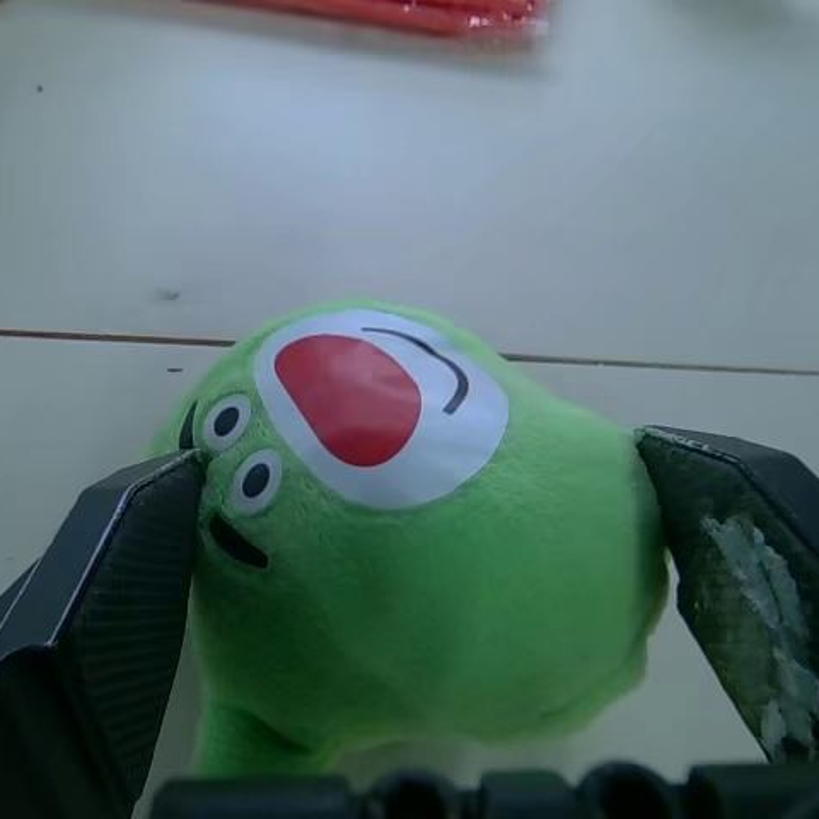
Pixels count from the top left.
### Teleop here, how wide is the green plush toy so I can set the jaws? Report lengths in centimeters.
6.6 centimeters

